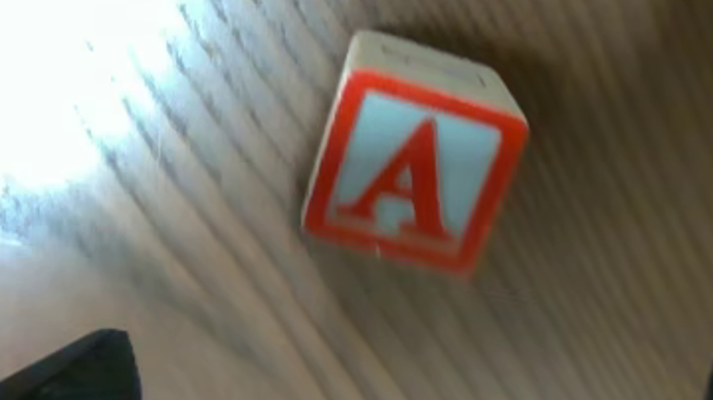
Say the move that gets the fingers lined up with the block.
right 0.2cm, up 3.0cm
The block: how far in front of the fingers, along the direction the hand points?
2.1cm
